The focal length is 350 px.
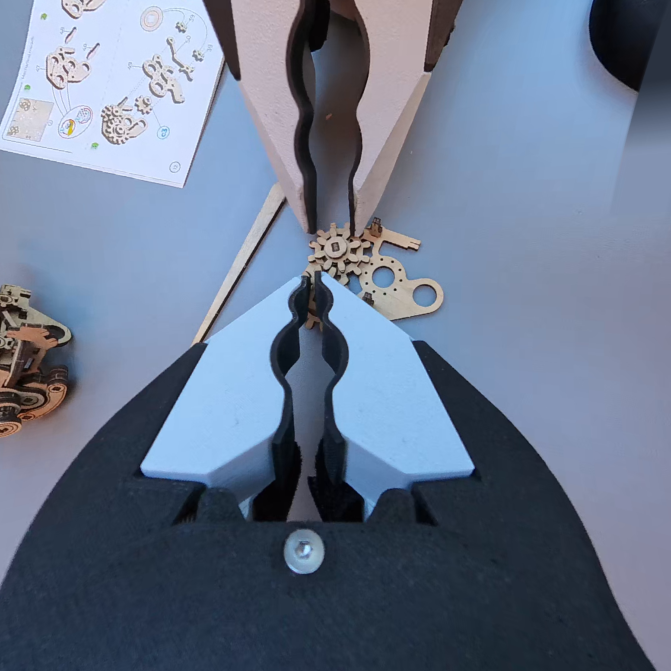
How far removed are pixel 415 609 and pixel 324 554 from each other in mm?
13

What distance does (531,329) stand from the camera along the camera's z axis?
0.500 ft

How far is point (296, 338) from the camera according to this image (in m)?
0.105

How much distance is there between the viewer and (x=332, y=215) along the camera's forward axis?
0.549 feet

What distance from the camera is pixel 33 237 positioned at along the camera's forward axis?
0.618ft

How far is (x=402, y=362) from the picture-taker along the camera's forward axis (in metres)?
0.091

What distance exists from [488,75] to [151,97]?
0.183 meters

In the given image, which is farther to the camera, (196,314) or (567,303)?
(196,314)

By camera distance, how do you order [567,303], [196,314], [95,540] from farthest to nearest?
[196,314] > [567,303] > [95,540]

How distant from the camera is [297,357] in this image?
4.35 inches

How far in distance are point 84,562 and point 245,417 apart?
3.3 centimetres

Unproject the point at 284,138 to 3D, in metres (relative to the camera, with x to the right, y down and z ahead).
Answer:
(-0.020, -0.077, 0.128)

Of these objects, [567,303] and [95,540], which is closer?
[95,540]

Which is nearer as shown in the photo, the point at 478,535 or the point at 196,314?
the point at 478,535

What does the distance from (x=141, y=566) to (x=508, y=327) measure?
0.149 m

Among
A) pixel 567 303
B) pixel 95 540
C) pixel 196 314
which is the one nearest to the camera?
pixel 95 540

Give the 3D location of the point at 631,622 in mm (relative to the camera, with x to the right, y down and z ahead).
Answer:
(105, 101, 140)

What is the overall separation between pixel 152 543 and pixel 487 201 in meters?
0.170

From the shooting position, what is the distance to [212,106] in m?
0.181

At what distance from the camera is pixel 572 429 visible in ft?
0.484

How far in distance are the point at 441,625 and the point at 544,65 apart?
21.6cm

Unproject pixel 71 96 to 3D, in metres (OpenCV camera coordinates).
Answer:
(-0.162, -0.147, 0.193)

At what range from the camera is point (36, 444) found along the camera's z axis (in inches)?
6.94
